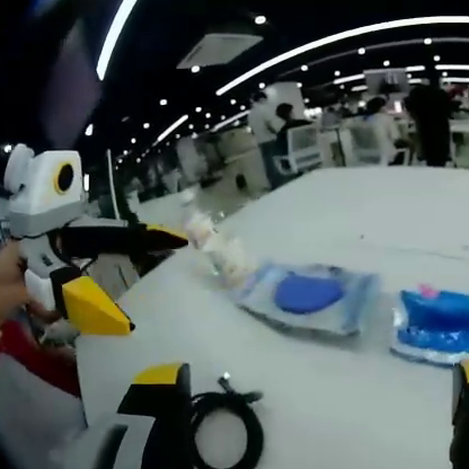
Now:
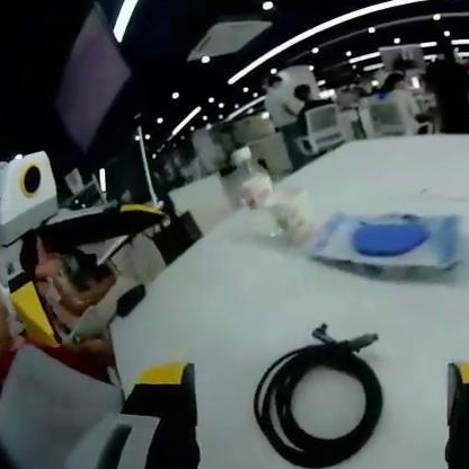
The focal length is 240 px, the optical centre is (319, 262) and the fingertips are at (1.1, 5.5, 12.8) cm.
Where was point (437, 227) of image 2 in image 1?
[355, 285]
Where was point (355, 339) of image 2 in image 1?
[247, 394]
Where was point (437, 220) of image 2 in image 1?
[356, 278]
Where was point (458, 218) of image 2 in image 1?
[376, 277]
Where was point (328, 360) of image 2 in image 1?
[228, 404]
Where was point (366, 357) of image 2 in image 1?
[256, 408]
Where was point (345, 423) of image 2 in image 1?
[231, 457]
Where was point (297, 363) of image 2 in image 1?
[203, 404]
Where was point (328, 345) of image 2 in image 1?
[228, 394]
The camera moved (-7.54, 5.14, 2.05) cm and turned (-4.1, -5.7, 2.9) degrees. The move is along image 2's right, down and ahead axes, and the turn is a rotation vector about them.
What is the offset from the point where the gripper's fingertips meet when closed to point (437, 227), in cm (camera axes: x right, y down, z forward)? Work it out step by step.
Match in image 1: (355, 285)
Lens distortion: too large to triangulate
Estimated depth ≈ 28.1 cm
Right of the camera ≈ 15.3 cm
Down from the camera ≈ -4.6 cm
From the fingertips = (right, down, depth) - fingertips = (15.3, -4.6, 28.1) - (1.1, 5.5, 12.8) = (14.2, -10.1, 15.3) cm
Between the fingers? no
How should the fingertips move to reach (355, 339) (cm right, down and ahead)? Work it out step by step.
Match in image 1: (247, 394)
Lens distortion: too large to triangulate
Estimated depth ≈ 19.4 cm
Right of the camera ≈ 3.0 cm
Down from the camera ≈ 6.6 cm
From the fingertips = (right, down, depth) - fingertips = (3.0, 6.6, 19.4) - (1.1, 5.5, 12.8) = (1.9, 1.1, 6.6) cm
Between the fingers? no
